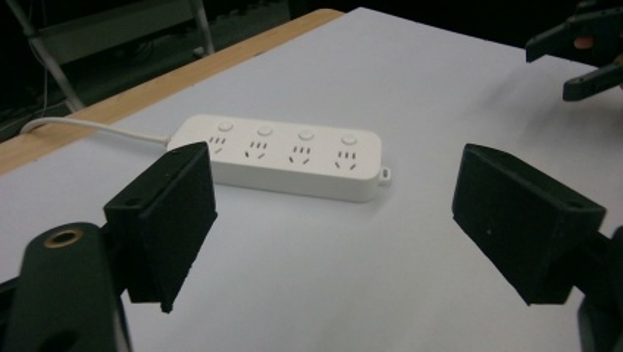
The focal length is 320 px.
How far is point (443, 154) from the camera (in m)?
0.34
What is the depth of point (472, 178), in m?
0.10
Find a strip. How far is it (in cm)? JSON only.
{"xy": [282, 156], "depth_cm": 29.7}
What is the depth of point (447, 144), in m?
0.35
